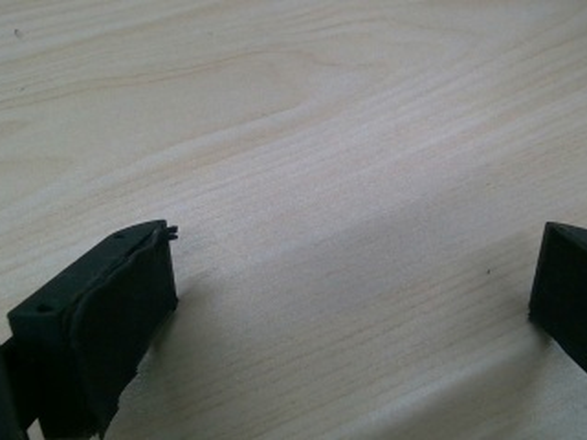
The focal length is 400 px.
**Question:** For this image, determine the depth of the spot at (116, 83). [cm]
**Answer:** 13.9 centimetres

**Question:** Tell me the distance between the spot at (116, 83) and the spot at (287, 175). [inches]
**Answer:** 2.8 inches

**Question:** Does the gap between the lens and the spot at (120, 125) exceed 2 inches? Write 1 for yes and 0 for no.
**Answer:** 1

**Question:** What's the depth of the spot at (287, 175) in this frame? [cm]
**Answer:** 11.8 centimetres

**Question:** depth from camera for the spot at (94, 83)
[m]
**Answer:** 0.139 metres

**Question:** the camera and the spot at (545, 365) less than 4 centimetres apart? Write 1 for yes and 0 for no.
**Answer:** 0

